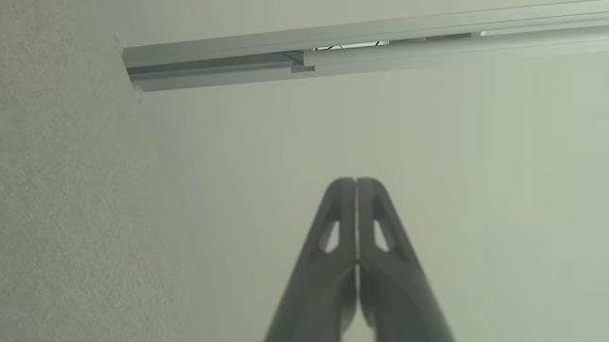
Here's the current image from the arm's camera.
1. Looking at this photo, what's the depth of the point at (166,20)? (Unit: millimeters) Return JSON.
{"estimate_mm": 640}
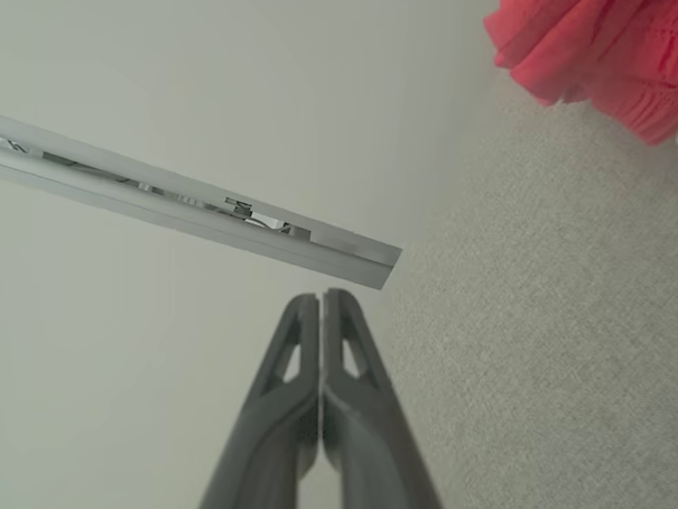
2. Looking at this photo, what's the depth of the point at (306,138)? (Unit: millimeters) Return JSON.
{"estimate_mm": 687}
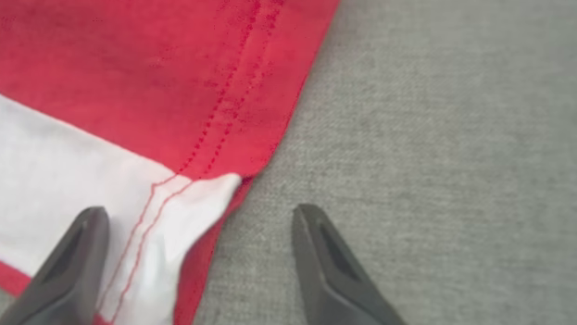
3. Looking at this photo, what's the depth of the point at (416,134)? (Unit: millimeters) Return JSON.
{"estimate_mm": 113}
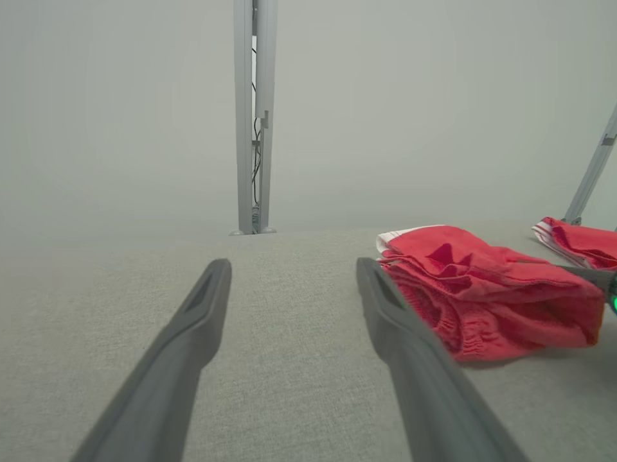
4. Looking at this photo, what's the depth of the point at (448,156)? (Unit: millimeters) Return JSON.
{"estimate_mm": 805}
